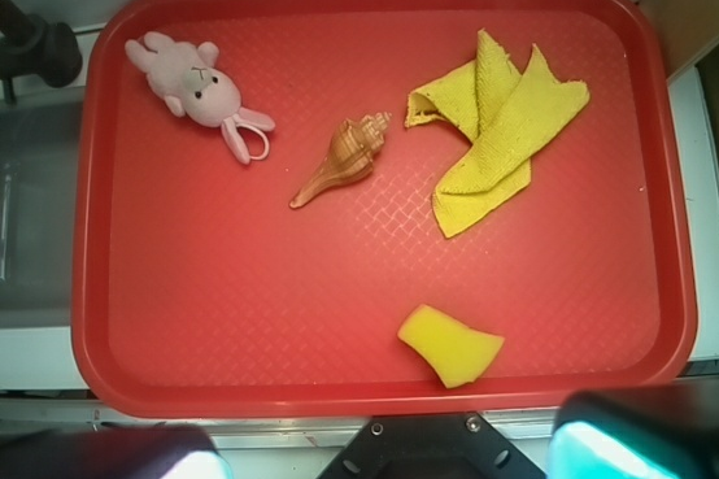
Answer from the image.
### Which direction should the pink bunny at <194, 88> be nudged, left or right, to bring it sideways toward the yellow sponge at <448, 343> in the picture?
right

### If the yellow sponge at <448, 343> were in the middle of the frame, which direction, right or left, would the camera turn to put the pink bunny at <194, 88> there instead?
left

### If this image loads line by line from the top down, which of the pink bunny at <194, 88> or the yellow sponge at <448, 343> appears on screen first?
the pink bunny

